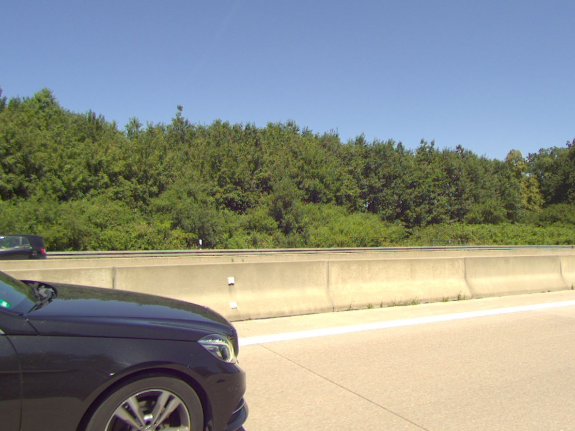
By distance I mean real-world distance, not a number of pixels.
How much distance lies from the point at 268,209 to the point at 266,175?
17.4 feet

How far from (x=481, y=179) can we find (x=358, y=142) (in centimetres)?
2315

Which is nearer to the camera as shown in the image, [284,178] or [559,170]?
[284,178]

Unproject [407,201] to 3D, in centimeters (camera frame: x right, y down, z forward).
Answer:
(1690, -197, 6728)

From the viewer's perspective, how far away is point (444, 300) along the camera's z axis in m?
9.15

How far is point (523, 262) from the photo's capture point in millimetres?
11120

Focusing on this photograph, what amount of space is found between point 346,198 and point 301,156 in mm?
5841

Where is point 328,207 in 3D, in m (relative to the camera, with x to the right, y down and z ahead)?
(3.49, -0.71, 40.41)

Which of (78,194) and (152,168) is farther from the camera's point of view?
(152,168)

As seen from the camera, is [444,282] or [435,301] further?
[444,282]

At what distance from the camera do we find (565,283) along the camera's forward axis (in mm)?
11658

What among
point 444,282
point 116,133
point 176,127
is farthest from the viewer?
point 176,127

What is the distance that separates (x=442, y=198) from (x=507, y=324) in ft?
214

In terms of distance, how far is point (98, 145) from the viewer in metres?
36.8

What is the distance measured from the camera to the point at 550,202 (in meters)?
69.9

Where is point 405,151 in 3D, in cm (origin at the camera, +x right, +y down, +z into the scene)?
(1816, -939, 7336)

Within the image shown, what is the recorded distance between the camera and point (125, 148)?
36508mm

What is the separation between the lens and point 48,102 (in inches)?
1788

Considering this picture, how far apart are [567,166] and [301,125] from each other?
42083mm

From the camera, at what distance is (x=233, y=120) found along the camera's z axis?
191 feet

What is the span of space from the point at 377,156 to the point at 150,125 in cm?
3093

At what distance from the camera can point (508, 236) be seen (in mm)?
44836

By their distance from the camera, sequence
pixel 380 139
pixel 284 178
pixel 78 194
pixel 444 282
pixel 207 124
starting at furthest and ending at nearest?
pixel 380 139
pixel 207 124
pixel 284 178
pixel 78 194
pixel 444 282
